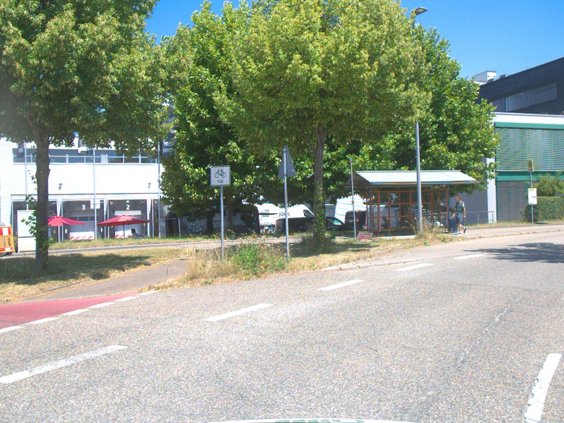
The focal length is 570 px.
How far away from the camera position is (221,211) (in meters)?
30.6

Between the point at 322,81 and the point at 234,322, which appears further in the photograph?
the point at 322,81

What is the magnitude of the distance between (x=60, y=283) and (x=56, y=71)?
4607 millimetres

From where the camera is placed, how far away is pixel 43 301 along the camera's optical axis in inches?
454

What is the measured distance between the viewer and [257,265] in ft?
41.3

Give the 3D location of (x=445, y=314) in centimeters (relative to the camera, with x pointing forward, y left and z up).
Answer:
(794, -229, -137)

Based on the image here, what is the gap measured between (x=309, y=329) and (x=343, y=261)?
683 cm

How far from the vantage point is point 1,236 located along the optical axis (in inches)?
835

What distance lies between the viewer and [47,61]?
11.7 metres

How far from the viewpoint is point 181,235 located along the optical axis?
1177 inches

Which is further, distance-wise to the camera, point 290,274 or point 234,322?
point 290,274

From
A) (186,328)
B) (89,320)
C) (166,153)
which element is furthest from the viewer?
(166,153)

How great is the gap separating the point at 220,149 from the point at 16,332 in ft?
57.1

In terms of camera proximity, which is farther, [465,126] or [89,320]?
[465,126]

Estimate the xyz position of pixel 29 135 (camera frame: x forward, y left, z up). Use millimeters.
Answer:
(14371, 6335, 1821)

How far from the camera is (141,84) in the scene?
42.8ft

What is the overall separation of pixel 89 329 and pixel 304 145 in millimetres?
12375

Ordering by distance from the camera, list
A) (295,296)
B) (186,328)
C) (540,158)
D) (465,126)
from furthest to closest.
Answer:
(540,158) > (465,126) > (295,296) > (186,328)

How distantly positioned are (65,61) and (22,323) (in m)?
5.61

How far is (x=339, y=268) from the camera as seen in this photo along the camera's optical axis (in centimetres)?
1287

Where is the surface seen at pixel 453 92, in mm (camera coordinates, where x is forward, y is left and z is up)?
(29068, -8826, 5844)

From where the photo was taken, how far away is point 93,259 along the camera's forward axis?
60.0ft

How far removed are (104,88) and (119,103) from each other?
1.77 m
